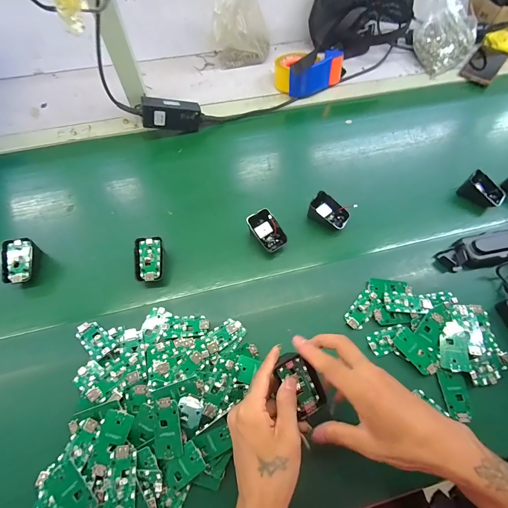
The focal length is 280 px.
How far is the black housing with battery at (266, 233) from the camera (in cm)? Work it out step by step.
Edge pixels: (254, 213), (279, 249)
Actual size ~ 7.2 cm
Size in pixels = sqrt((279 - 254)**2 + (249 - 213)**2) = 44 px
Distance from the camera = focal length * actual size / size in pixels = 280 * 7.2 / 44 = 45.8 cm
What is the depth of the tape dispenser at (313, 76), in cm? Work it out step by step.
Edge pixels: (274, 76), (342, 71)
Actual size ~ 16.3 cm
Size in pixels = sqrt((342 - 274)**2 + (76 - 71)**2) = 68 px
Distance from the camera = focal length * actual size / size in pixels = 280 * 16.3 / 68 = 67.1 cm
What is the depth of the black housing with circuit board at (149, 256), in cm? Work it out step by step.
Edge pixels: (149, 237), (149, 282)
Actual size ~ 7.1 cm
Size in pixels = 282 - 237 = 45 px
Distance from the camera = focal length * actual size / size in pixels = 280 * 7.1 / 45 = 44.2 cm
